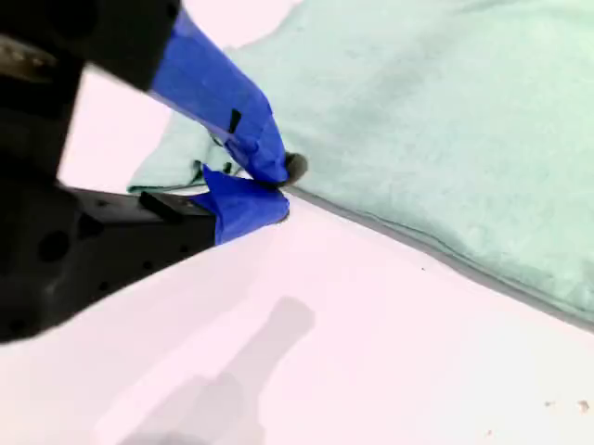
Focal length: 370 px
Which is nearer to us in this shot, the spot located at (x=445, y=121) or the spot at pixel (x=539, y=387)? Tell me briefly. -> the spot at pixel (x=539, y=387)
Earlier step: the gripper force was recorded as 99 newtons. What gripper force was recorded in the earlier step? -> The recorded gripper force was 99 newtons.
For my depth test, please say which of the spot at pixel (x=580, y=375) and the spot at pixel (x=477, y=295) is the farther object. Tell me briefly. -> The spot at pixel (x=477, y=295) is deeper.
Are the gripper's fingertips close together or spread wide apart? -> Close together
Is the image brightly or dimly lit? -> The image is brightly lit, with the pale areas appearing nearly washed out.
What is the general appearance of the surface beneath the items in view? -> A pale, pinkish-white flat surface
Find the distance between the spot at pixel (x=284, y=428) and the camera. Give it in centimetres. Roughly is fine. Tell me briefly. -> Somewhere near 12 cm.
